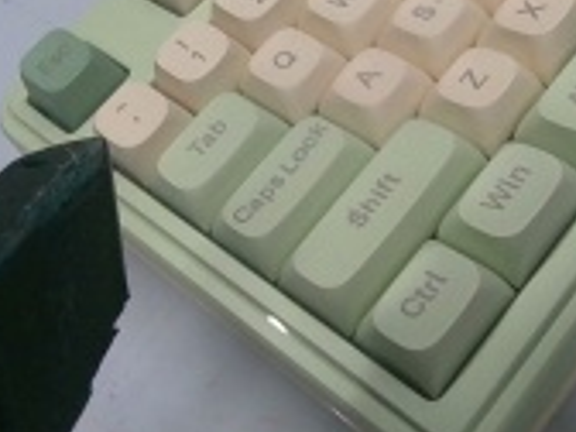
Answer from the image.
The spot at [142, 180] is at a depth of 159 mm.
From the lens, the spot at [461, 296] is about 117 mm away.
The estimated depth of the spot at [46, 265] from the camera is 86 mm.
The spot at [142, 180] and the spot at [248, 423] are 55 mm apart.
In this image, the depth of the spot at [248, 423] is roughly 152 mm.
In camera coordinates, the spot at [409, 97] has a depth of 143 mm.
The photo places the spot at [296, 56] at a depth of 154 mm.
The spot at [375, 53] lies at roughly 148 mm from the camera.
